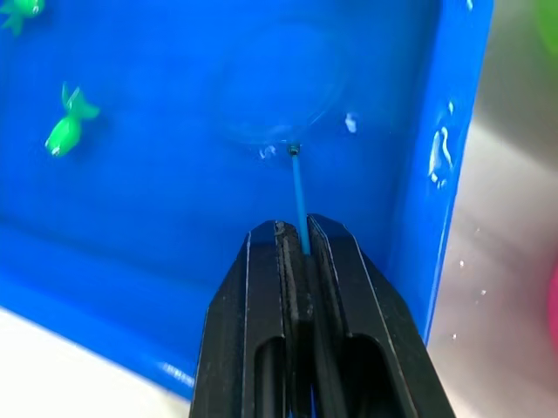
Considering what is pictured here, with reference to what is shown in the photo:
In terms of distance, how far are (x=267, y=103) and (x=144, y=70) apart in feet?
0.253

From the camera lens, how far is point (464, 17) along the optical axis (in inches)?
3.37

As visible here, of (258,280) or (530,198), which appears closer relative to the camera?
(258,280)

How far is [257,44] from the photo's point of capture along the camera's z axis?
15.4cm

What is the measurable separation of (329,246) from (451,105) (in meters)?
0.044

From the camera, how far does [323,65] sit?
0.142 meters

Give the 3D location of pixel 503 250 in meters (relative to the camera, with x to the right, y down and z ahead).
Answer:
(0.091, 0.018, 0.137)

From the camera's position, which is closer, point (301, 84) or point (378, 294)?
point (378, 294)

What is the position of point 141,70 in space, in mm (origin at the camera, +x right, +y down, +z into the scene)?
(-73, -72, 180)

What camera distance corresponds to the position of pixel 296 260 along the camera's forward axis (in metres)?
0.069

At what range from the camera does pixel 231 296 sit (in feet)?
0.208

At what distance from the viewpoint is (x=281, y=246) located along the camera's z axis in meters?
0.074

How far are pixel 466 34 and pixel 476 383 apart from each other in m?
0.132

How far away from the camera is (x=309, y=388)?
6.0 cm

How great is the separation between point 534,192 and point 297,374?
0.427 ft

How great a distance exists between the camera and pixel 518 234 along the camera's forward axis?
13.6 centimetres

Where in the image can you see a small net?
[281,91]

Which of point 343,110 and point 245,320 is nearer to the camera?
point 245,320
